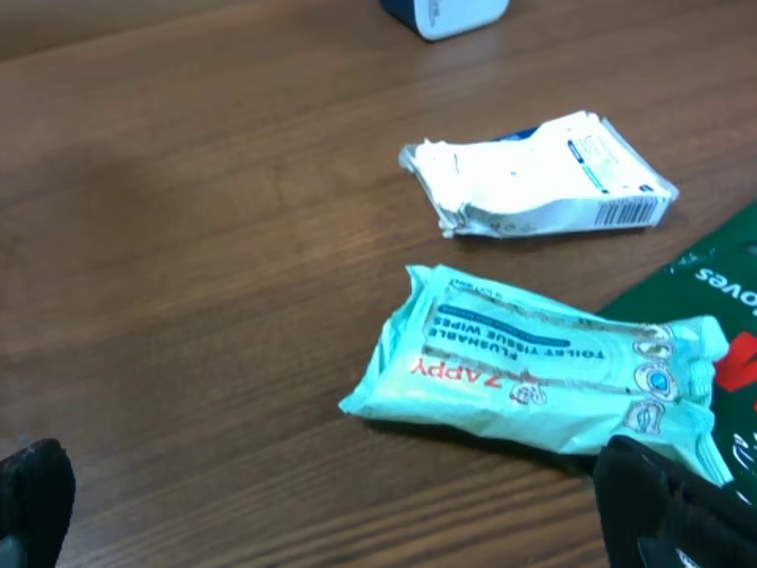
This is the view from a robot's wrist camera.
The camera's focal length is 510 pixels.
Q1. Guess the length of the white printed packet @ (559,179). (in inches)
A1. 4.6 inches

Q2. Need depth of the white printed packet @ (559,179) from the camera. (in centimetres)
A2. 26.4 centimetres

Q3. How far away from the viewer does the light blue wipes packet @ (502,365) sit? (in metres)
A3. 0.181 metres

